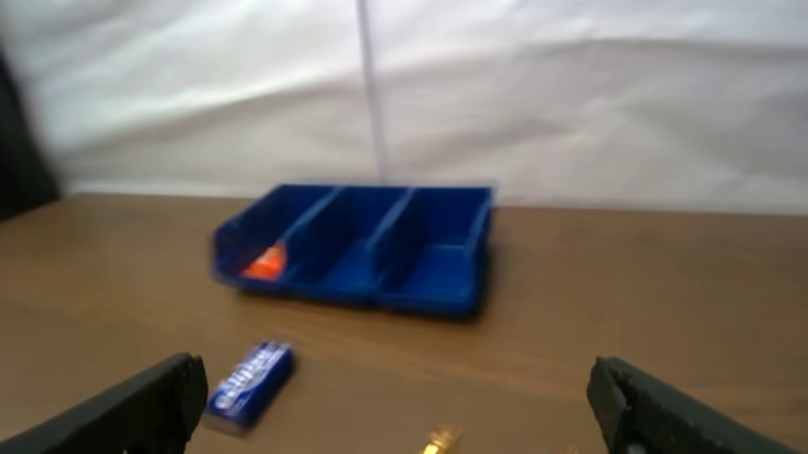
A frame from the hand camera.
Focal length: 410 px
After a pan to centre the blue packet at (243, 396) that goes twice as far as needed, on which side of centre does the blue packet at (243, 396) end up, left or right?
right
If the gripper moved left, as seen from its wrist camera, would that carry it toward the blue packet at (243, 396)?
yes
